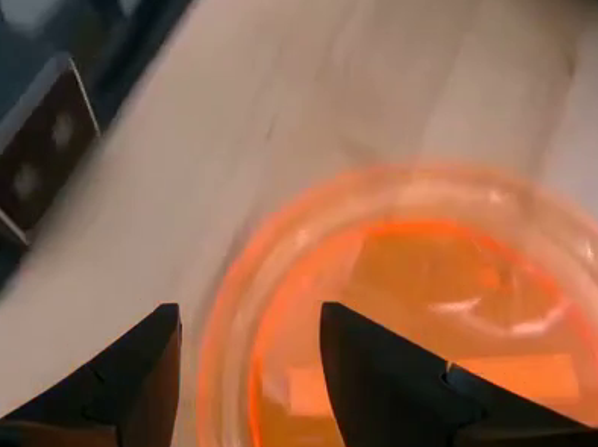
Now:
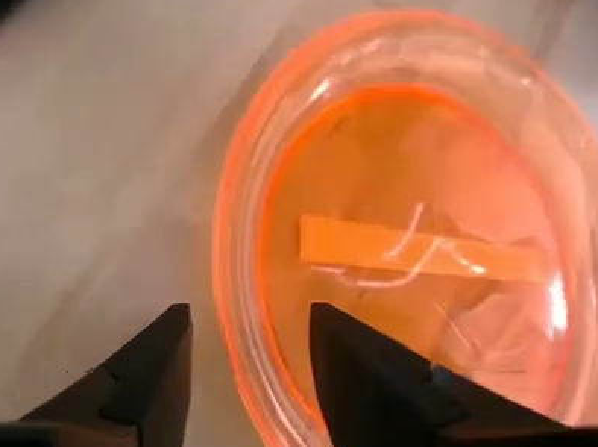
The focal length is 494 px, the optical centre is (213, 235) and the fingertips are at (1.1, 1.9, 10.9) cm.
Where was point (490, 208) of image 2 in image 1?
[504, 321]
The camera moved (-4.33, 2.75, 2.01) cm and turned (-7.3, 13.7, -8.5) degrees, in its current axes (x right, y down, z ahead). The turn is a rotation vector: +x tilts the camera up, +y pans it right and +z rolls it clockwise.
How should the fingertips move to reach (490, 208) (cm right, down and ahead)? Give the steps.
Match in image 1: (504, 321)
Lens distortion: small
Corrected for the turn = (504, 321) rotated by (7.3, -13.7, 8.5) degrees = (350, 281)
Parallax in x = 350 - 490 = -140 px
Pixels from centre = 350 - 213 = 137 px
Depth = (focal length * move right - pixels from centre * move ahead) / parallax = (494 * (-4.33) - 137 * 2.01) / (-140) = (-2139.02 - 275.37) / (-140) = -2414.39 / (-140) = 17.2 cm
Right of the camera = (x - centre x) * depth / focal length = (490 - 213) * 17.2 / 494 = 9.6 cm
Down from the camera = (y - centre y) * depth / focal length = (208 - 235) * 17.2 / 494 = -0.9 cm
Offset = (right, down, depth) - fingertips = (9.6, -0.9, 17.2) - (1.1, 1.9, 10.9) = (8.5, -2.8, 6.3) cm
Between the fingers? no
